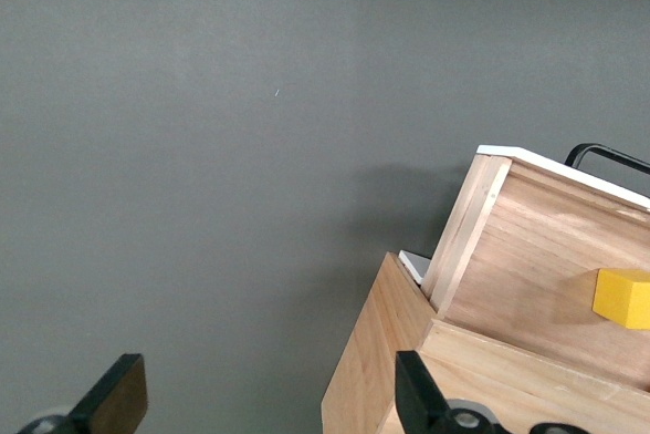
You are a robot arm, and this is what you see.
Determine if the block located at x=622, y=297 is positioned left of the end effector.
No
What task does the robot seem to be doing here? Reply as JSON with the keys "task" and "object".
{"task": "putting an object into or taking it out of an open drawer", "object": "yellow block"}
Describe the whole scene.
A light wooden box with a pulled-out drawer sits on a plain grey surface. The drawer has a white front with a black handle, and a yellow block lies inside it. Parts of a black gripper show along the bottom edge of the photo.
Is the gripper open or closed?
Open
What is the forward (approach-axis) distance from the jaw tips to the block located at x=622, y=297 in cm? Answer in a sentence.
The forward offset of the block located at x=622, y=297 from the gripper's fingertips along the approach axis is 27.2 centimeters.
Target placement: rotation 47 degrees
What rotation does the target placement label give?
47 degrees
